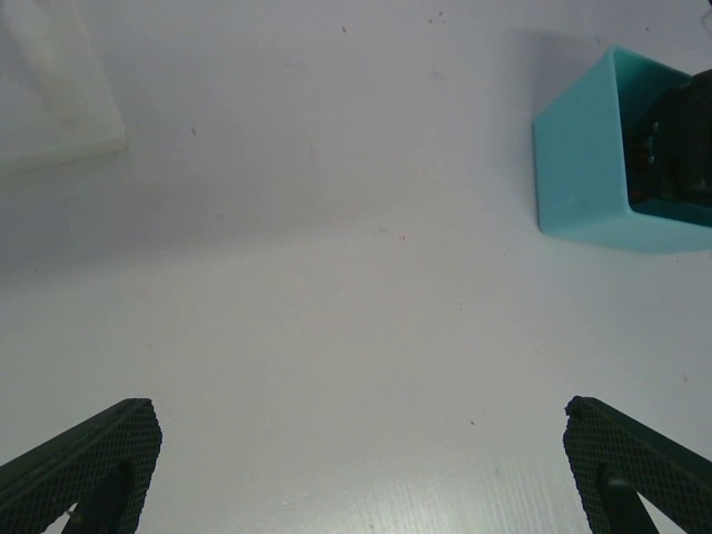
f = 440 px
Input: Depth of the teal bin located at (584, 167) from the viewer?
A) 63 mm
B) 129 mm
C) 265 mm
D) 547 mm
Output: C
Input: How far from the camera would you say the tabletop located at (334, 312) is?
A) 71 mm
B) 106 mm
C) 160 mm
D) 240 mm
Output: D
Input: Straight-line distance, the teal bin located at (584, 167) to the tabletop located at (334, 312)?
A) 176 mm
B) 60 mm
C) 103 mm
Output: A
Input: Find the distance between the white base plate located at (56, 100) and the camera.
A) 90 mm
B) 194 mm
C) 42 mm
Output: B
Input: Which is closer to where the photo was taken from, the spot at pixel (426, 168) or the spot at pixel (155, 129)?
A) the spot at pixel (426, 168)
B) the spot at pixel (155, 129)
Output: B
